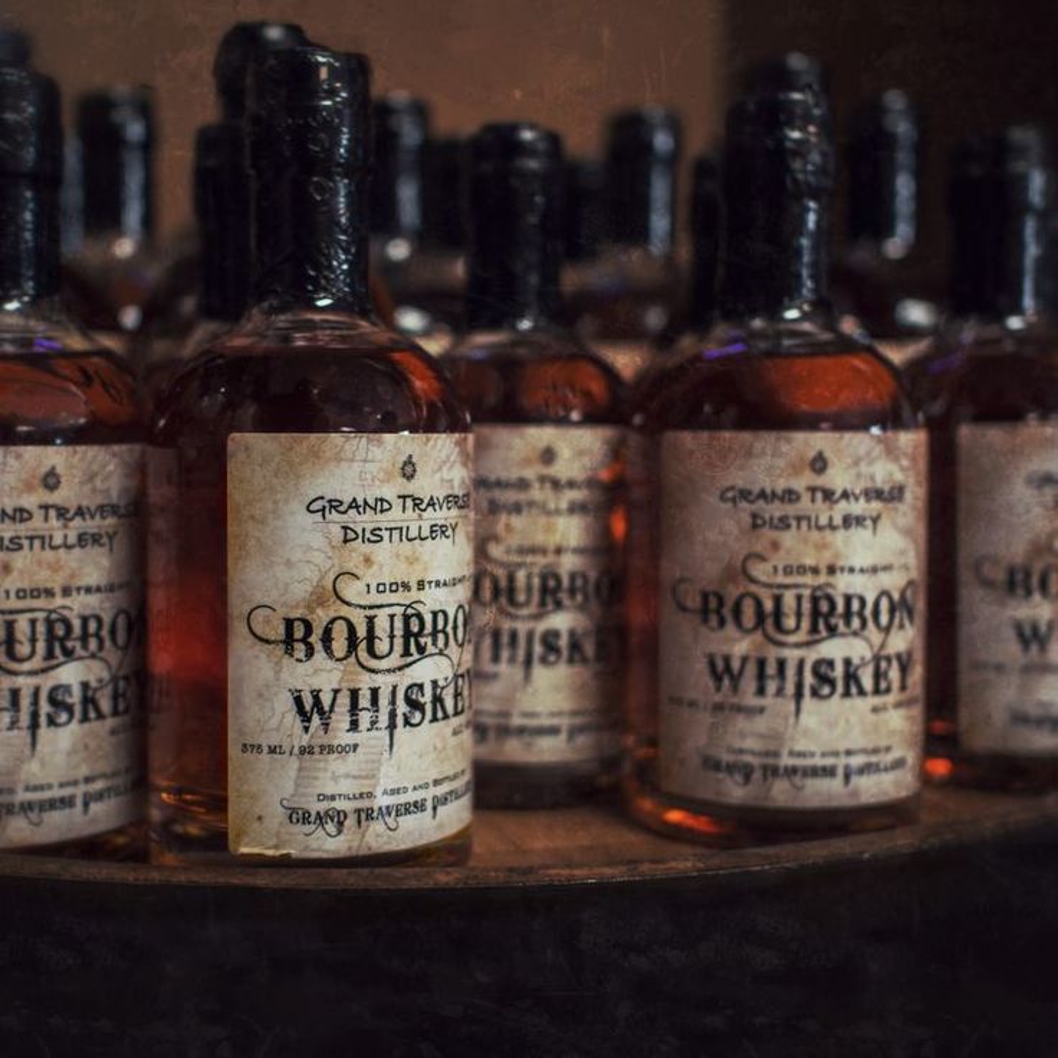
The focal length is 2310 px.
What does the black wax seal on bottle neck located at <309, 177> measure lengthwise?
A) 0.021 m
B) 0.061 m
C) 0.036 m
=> B
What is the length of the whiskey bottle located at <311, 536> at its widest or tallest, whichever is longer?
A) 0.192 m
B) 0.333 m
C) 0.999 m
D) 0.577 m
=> A
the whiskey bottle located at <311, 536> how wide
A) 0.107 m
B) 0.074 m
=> B
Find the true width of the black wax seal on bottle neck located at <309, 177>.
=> 0.027 m
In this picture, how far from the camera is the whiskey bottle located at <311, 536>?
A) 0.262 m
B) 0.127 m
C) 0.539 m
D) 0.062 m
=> C
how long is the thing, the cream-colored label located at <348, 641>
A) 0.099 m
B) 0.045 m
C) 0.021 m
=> A
